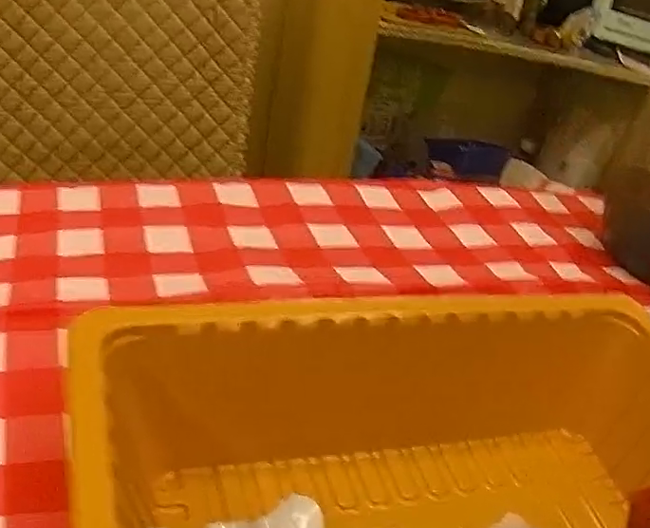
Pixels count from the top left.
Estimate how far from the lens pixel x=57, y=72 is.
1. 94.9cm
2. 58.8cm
1
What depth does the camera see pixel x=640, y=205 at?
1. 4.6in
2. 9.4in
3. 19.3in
3
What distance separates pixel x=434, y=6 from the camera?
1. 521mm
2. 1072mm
2
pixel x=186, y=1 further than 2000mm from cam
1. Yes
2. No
2
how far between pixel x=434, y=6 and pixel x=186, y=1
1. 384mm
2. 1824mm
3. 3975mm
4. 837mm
1
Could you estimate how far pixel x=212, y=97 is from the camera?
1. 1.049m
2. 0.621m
1
